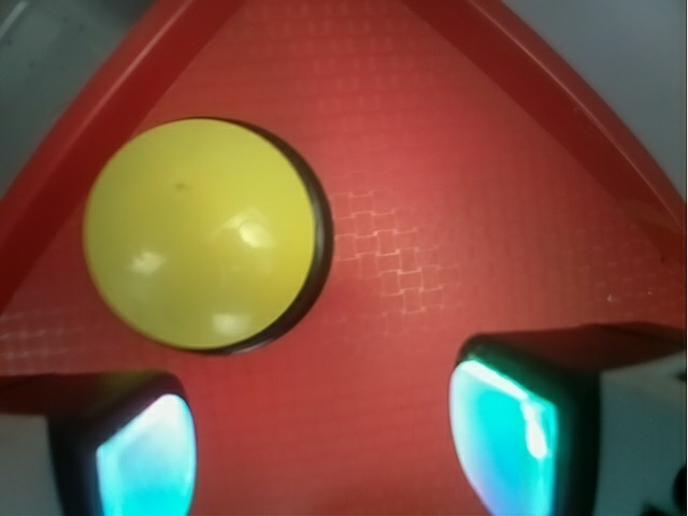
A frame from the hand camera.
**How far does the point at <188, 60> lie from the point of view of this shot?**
5.4 inches

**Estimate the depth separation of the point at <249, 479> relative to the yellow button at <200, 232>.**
1.5 inches

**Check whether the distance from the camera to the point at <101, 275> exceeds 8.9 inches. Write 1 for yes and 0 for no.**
0

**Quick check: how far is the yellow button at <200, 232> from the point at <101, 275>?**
1.3 inches

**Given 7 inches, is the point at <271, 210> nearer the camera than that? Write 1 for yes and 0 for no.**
1

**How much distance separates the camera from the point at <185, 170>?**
4.0 inches

